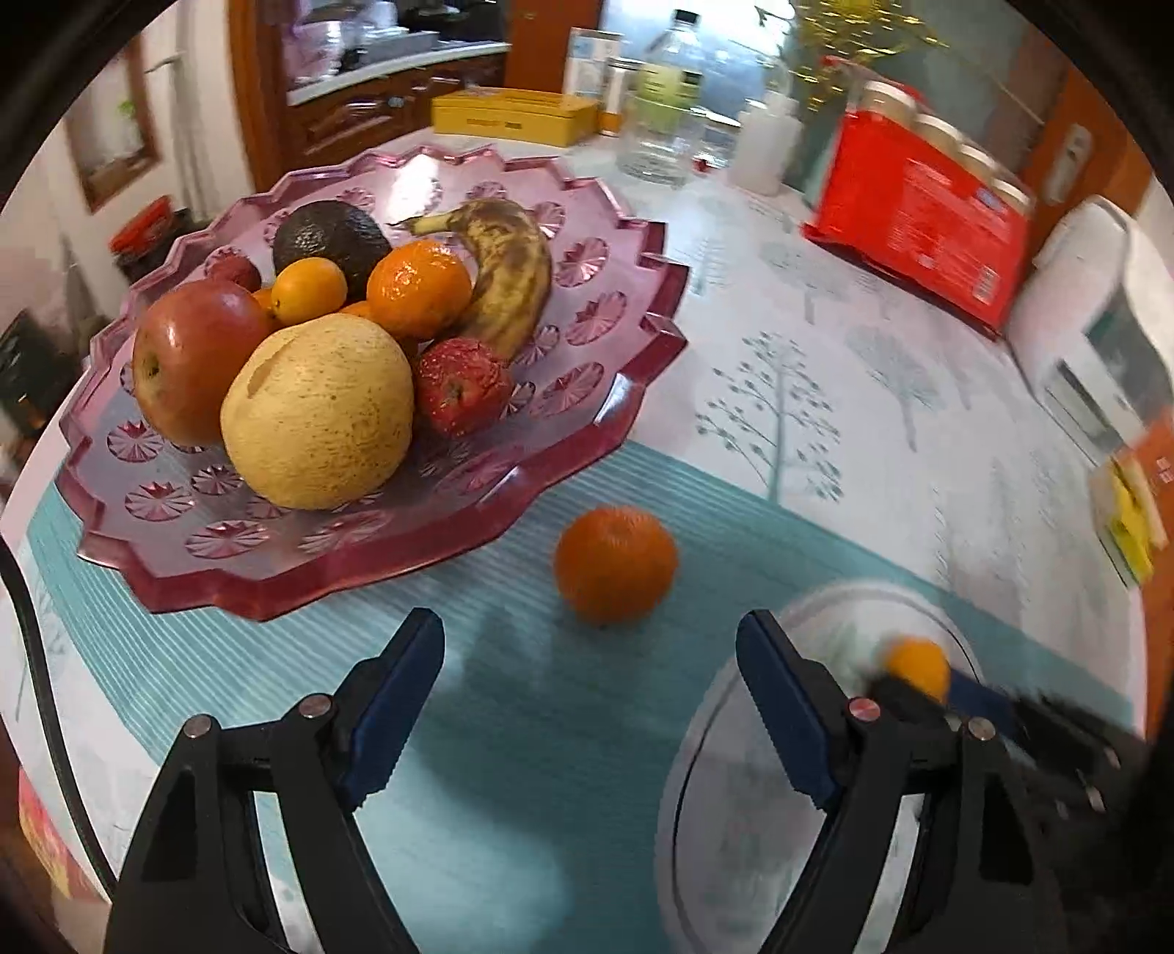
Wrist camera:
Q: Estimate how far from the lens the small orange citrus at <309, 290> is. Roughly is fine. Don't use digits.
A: fifteen centimetres
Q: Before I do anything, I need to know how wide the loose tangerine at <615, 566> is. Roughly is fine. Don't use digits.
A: four centimetres
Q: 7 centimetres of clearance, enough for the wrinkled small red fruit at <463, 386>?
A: yep
